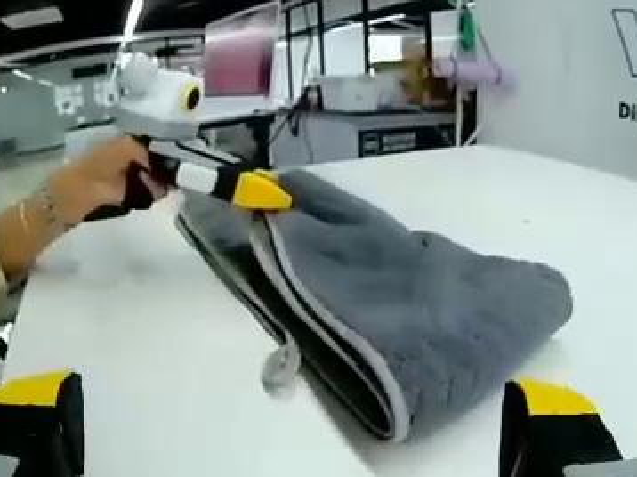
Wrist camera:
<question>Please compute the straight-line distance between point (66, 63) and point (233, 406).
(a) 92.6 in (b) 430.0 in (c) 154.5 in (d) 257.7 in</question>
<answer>(d)</answer>
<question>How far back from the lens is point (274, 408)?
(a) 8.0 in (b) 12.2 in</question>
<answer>(a)</answer>
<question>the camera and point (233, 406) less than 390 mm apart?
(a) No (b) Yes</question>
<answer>(b)</answer>
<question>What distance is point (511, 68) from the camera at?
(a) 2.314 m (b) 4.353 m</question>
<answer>(a)</answer>
